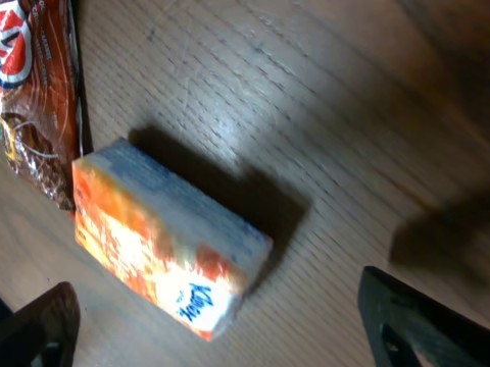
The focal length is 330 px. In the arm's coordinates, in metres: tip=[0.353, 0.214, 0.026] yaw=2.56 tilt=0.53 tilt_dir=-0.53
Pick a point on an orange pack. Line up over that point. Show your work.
Orange pack: at (184, 251)
Spot straight below the gripper: (227, 277)
Error right in the picture ~ -0.015 m
Error up in the picture ~ 0.005 m
Picture right, in the arm's axes = (cos(yaw), sin(yaw)) = (cos(2.56), sin(2.56)) = (-0.836, 0.549)
Picture up, in the arm's axes = (-sin(yaw), cos(yaw)) = (-0.549, -0.836)
Move = error right * picture right + error up * picture up = -0.015 * (-0.836, 0.549) + 0.005 * (-0.549, -0.836) = (0.010, -0.012) m
New position = tip + move = (0.353, 0.214) + (0.010, -0.012) = (0.363, 0.202) m
Length of the move = sqrt(0.010**2 + (-0.012)**2) = 0.016 m
Lined up to begin with (within 0.02 m)? 0.016 < 0.02, so yes
